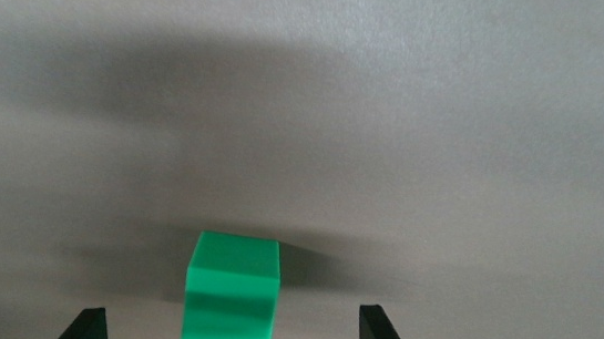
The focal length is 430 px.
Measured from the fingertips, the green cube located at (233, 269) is 0.7 in away.
